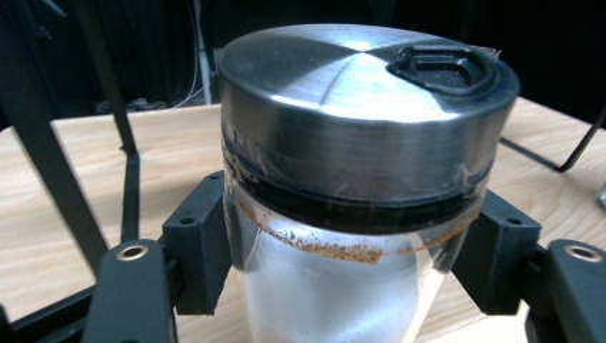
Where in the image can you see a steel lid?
(362, 113)

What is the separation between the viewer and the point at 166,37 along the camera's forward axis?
1.896 meters

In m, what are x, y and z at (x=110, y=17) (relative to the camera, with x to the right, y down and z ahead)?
(-1.086, -0.870, 1.736)

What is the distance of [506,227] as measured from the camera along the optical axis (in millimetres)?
71

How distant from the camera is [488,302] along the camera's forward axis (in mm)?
77

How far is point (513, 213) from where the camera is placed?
3.03 inches

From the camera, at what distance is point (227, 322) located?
0.551ft

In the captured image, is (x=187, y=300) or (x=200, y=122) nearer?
(x=187, y=300)

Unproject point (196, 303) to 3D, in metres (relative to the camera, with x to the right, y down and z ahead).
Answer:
(-0.026, 0.032, 0.075)

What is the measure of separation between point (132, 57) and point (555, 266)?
2.234 m

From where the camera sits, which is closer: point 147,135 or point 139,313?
point 139,313

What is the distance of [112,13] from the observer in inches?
68.03

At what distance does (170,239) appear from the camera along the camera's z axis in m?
0.071

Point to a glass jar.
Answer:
(358,279)

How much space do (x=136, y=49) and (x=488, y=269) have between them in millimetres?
2211

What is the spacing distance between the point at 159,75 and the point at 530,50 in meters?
1.960

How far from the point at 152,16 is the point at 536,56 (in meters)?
1.924

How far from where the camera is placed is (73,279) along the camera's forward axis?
182 millimetres
